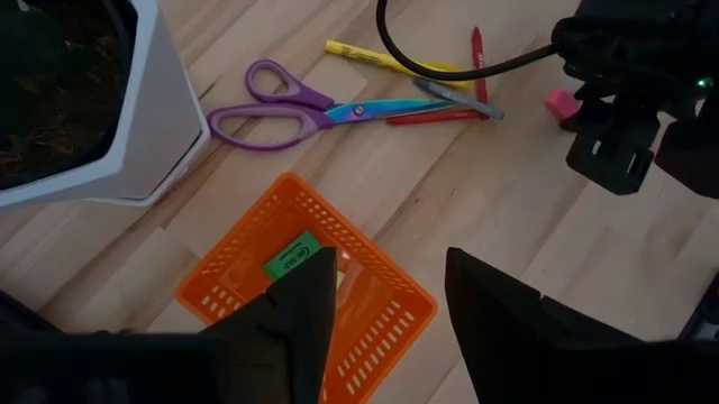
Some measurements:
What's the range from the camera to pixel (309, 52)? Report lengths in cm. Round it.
31 cm.
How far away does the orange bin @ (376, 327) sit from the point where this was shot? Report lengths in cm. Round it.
30 cm.
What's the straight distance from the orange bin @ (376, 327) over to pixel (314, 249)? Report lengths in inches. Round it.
3 in.
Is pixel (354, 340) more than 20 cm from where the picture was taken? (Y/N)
Y.
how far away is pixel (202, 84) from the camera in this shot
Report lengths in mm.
291 mm.
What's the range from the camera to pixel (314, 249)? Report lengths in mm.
301 mm.
